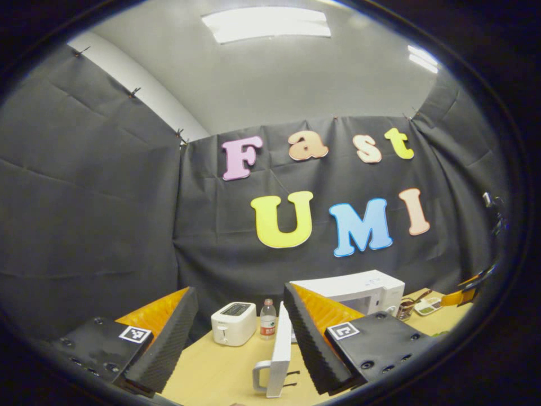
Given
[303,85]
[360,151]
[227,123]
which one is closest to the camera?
[360,151]

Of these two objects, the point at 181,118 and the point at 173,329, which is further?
the point at 181,118

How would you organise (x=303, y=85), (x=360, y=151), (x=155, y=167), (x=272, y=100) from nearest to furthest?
(x=155, y=167), (x=360, y=151), (x=303, y=85), (x=272, y=100)

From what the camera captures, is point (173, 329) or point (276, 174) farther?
point (276, 174)

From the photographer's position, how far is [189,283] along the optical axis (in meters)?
0.895

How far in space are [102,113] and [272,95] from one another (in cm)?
233.5

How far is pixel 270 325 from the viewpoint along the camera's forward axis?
0.576 m

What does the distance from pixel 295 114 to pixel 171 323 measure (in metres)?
3.067

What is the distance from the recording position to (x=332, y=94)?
81.53 inches

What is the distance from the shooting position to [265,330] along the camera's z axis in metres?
0.569

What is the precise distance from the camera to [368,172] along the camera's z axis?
102.3cm

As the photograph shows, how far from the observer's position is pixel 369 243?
2.910ft

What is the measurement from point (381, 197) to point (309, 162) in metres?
0.524

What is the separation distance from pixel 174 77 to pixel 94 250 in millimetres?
2704

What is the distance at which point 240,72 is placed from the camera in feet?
6.024

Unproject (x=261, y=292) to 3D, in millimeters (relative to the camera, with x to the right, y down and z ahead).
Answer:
(-30, 541, 850)

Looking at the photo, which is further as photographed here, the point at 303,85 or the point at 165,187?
the point at 303,85

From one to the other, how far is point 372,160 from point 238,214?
37.96 inches

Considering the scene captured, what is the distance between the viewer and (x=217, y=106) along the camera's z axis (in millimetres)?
2406

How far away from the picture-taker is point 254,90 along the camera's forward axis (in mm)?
2157

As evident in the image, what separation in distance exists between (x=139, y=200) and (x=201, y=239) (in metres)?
0.437

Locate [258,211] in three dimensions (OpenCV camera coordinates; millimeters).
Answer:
(-65, 56, 1020)

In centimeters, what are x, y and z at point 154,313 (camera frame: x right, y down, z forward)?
(-6.9, 8.1, 7.5)
